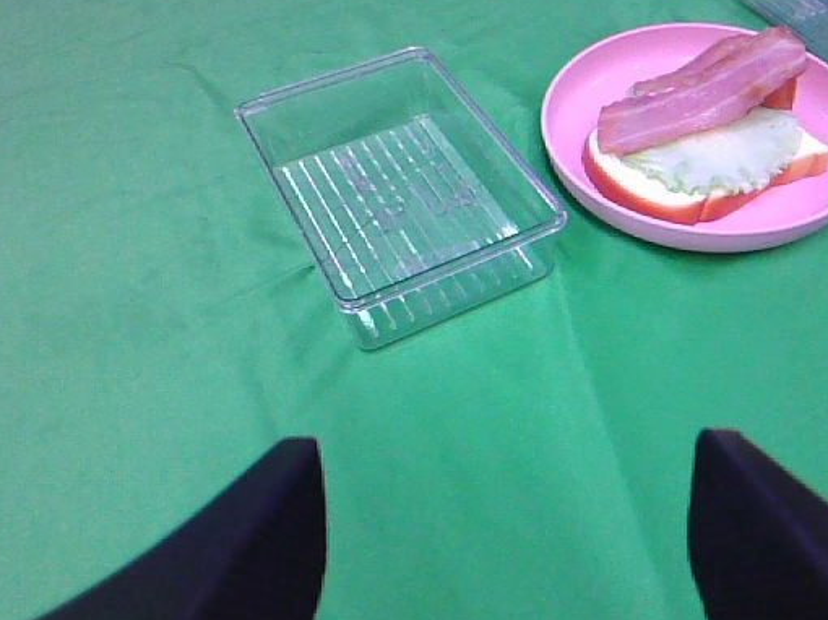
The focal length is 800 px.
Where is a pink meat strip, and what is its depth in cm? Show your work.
Pixel: (736, 80)
Edges: (600, 147), (805, 47)
Apparent size = √((805 - 600)² + (147 - 47)²) = 228 px
Real size ≈ 14.4 cm
Distance from the camera = focal length × real size / apparent size = 800 × 14.4 / 228 = 50.5 cm
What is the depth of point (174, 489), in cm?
38.7
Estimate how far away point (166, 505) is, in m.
0.382
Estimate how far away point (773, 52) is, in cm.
50.6
